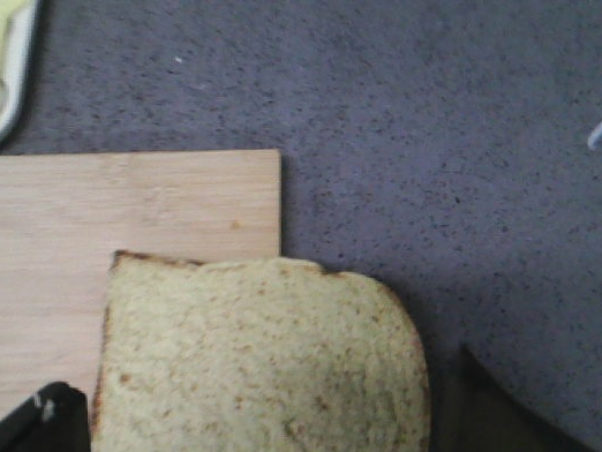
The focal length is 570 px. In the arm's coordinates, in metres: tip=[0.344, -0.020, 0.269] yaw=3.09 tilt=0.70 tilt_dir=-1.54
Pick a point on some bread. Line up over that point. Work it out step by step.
Bread: at (262, 406)
Where the gripper would land: (287, 440)
Gap right in the image: about -0.011 m
Gap up in the image: about 0.014 m
Image right, in the arm's axes = (cos(yaw), sin(yaw)) = (cos(3.09), sin(3.09)) = (-0.999, 0.052)
Image up, in the arm's axes = (-sin(yaw), cos(yaw)) = (-0.052, -0.999)
Move = gap right * image right + gap up * image up = -0.011 * (-0.999, 0.052) + 0.014 * (-0.052, -0.999) = (0.010, -0.015) m
Target = tip + move = (0.344, -0.020) + (0.010, -0.015) = (0.354, -0.035) m
Length of the move = sqrt(0.010^2 + (-0.015)^2) = 0.018 m
Lined up before the move (within 0.02 m)? 0.018 < 0.02, so yes
